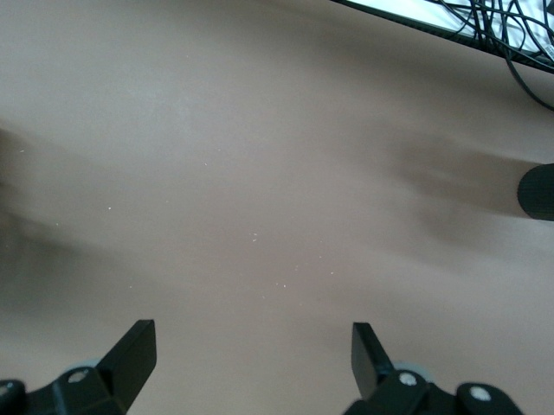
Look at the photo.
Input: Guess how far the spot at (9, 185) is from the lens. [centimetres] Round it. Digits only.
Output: 60
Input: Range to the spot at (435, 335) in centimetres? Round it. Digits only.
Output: 59
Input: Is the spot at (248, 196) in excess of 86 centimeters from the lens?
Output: nope
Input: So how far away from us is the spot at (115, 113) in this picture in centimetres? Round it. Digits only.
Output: 59
